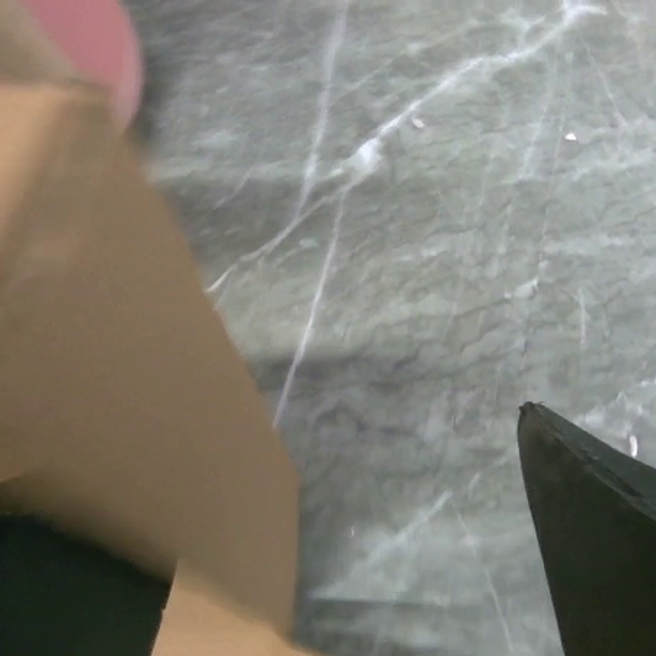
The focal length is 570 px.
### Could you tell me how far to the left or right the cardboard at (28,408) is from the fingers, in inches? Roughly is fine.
My estimate is 2 inches to the left.

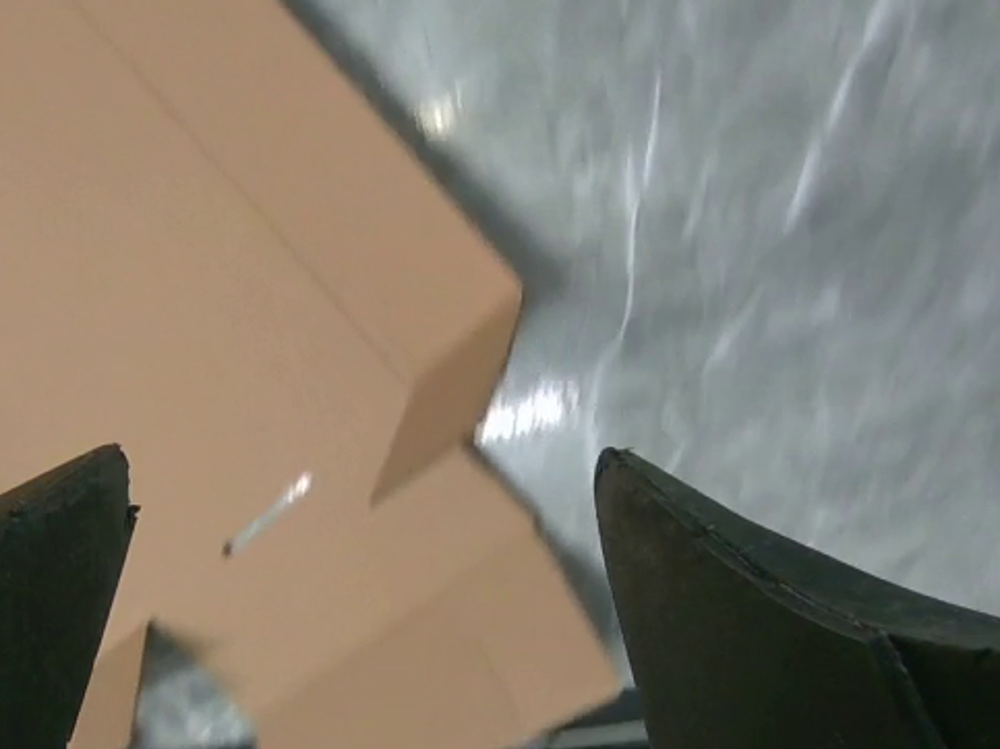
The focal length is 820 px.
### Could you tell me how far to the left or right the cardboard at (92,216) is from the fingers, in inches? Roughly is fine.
My estimate is 4 inches to the left.

